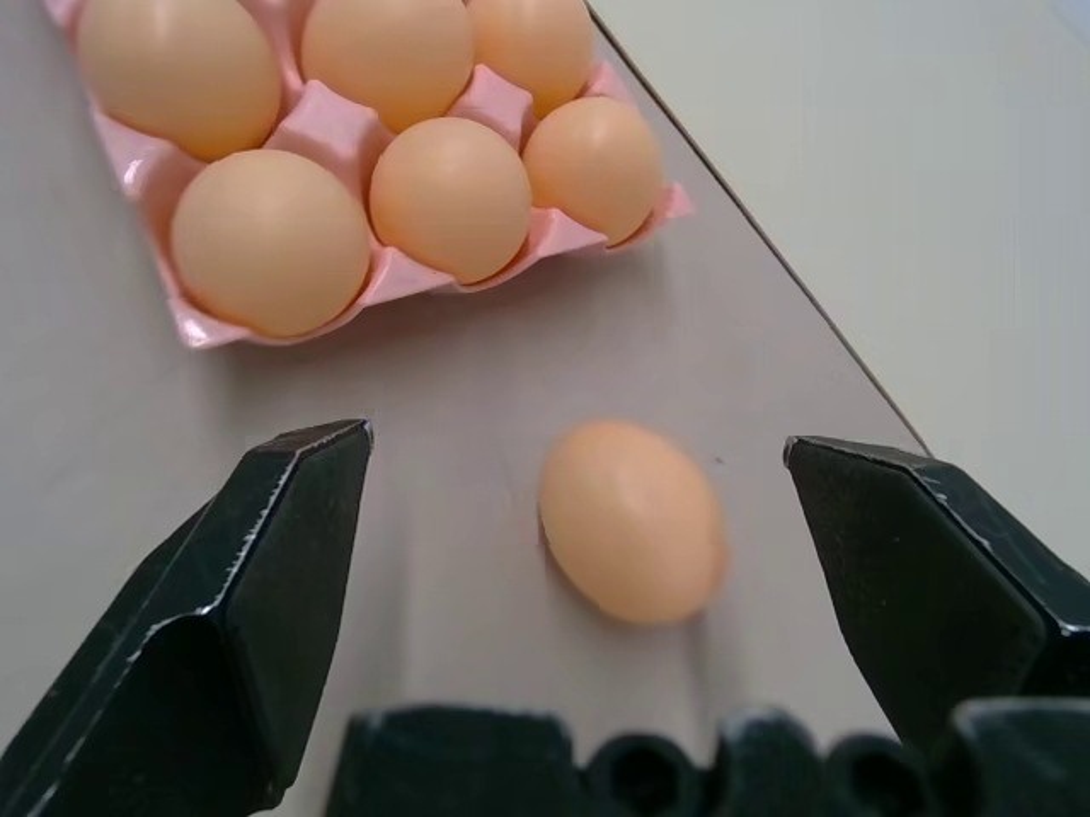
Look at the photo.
- Depth to the egg at (x=269, y=239), please. Tell me briefly.
- The egg at (x=269, y=239) sits 5.5 in from the camera.
- How wide does the egg at (x=269, y=239) measure? Tell me briefly.
- From the image, the width of the egg at (x=269, y=239) is estimated at 1.6 in.
